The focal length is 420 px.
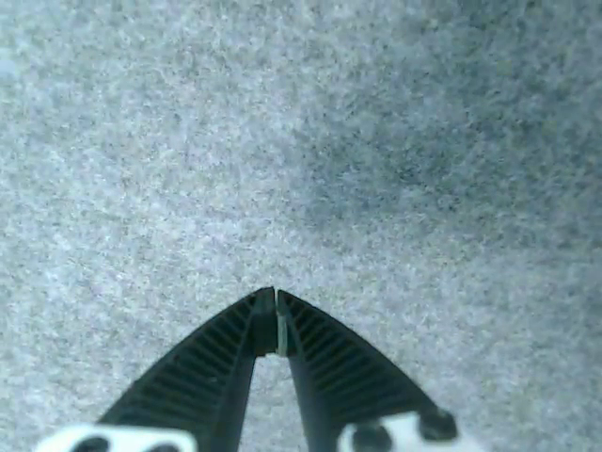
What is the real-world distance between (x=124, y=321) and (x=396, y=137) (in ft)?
0.42

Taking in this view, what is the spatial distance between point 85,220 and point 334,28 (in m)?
0.11

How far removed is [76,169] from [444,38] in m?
0.13

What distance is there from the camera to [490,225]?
0.15 m

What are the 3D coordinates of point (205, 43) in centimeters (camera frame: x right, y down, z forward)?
(-3.0, -5.9, 13.8)

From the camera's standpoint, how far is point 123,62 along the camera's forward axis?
0.14 metres

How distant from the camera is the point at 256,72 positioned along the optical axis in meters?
0.14

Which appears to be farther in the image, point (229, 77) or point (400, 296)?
point (400, 296)

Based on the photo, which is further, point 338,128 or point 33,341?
point 33,341

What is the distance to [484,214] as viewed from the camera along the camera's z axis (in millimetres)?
154

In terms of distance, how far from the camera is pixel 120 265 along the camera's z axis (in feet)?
0.55

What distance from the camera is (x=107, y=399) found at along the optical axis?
0.19 m

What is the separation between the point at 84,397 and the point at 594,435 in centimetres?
22.6

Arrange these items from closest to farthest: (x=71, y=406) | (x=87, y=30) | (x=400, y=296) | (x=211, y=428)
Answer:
(x=211, y=428) → (x=87, y=30) → (x=400, y=296) → (x=71, y=406)

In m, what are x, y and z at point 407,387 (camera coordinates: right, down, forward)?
(0.022, 0.033, 0.088)

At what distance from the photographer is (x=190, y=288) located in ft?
0.55

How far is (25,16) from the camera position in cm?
13.7

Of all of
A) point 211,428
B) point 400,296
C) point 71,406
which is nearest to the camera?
point 211,428

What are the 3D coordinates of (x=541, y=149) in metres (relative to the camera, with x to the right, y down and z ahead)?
(0.083, -0.027, 0.146)

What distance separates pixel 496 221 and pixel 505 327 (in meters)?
0.05

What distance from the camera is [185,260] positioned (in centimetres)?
16.5

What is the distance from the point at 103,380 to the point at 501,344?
169 mm
